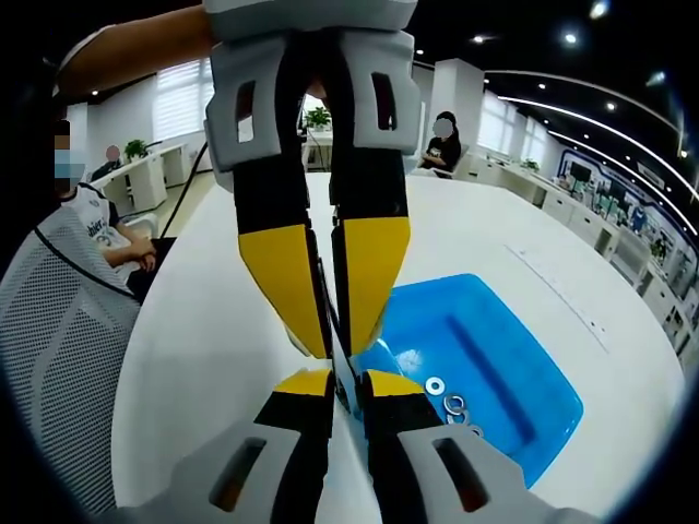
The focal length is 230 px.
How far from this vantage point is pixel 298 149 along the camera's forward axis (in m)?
0.064

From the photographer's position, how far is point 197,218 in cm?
35.7

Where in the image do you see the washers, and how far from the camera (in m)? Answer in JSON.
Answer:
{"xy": [436, 384], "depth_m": 0.155}

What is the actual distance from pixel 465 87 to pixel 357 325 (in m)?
4.717

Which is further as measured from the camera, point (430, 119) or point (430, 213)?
point (430, 119)

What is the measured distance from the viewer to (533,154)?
4.025 m

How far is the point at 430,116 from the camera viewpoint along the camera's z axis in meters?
3.375

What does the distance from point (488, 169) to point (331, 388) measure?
3307 millimetres

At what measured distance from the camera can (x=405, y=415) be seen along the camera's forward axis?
0.065 m

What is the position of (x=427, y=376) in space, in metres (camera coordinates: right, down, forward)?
(0.060, 0.086, 0.162)

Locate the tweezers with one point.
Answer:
[335, 352]

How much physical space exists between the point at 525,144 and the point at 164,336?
6690mm

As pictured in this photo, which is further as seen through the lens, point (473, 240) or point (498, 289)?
point (473, 240)

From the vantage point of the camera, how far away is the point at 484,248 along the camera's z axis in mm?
351

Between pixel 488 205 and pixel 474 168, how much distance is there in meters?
4.049

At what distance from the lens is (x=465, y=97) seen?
2.967 metres

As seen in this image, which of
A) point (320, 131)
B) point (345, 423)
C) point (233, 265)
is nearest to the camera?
point (345, 423)

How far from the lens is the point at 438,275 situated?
0.276 metres

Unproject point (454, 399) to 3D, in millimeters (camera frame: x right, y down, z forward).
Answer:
(78, 101, 143)
